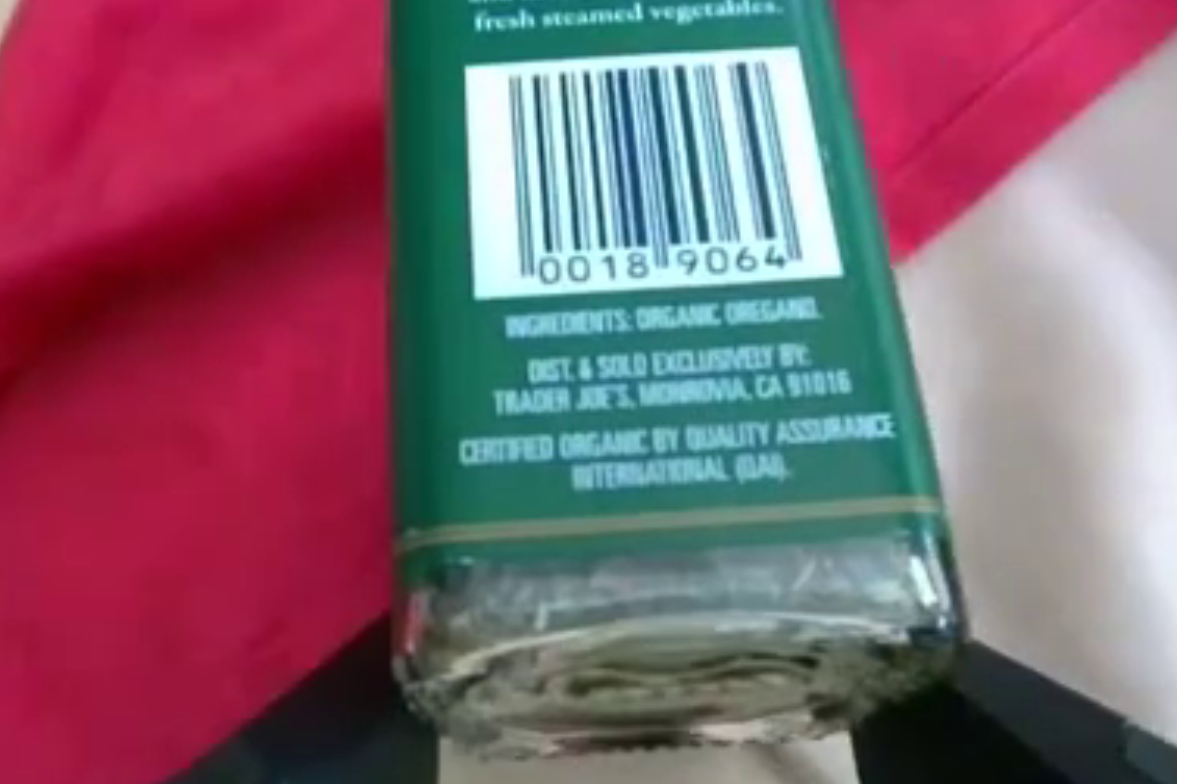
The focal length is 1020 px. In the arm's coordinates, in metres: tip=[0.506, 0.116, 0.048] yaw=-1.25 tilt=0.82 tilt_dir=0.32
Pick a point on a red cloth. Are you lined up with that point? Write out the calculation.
Red cloth: at (29, 557)
Going straight down, the gripper lands at: (644, 655)
Gap right in the image ≈ -0.087 m
Gap up in the image ≈ 0.025 m
Image right, in the arm's axes = (cos(yaw), sin(yaw)) = (cos(-1.25), sin(-1.25)) = (0.315, -0.949)
Image up, in the arm's axes = (-sin(yaw), cos(yaw)) = (0.949, 0.315)
Move = gap right · image right + gap up · image up = -0.087 · (0.315, -0.949) + 0.025 · (0.949, 0.315) = (-0.004, 0.090) m
New position = tip + move = (0.506, 0.116) + (-0.004, 0.090) = (0.502, 0.206) m
Length of the move = √((-0.004)² + 0.090²) = 0.090 m
Lined up (within 0.02 m)? 0.090 ≥ 0.02, so no
